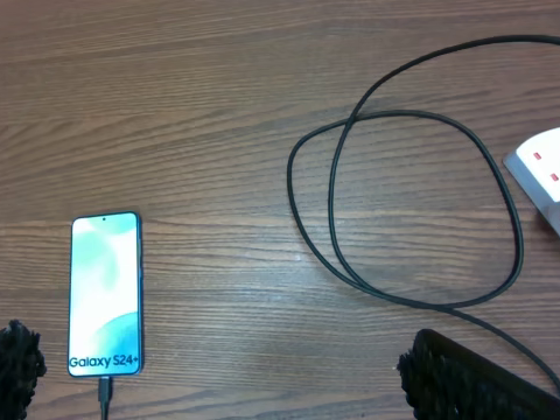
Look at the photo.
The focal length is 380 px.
The distance from the fingertips to the white adapter at pixel (x=554, y=163) is fifteen inches.
To be level with the phone at pixel (x=106, y=351), the gripper must still advance eight inches.
The lateral offset of the phone at pixel (x=106, y=351) from the gripper fingertips is five inches to the left.
In the tool frame, the up-or-down offset from the tool line to the phone at pixel (x=106, y=351) is eight inches down.
